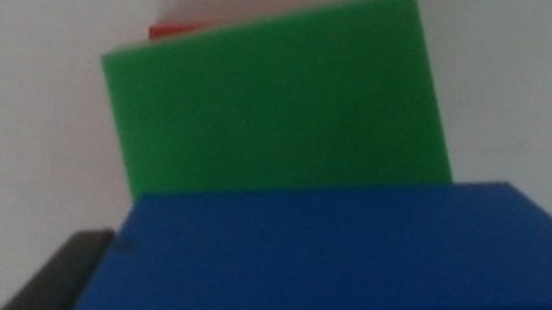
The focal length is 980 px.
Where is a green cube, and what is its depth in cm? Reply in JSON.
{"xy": [273, 102], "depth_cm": 15.0}
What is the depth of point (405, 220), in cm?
12.9
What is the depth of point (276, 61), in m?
0.15
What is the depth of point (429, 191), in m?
0.15
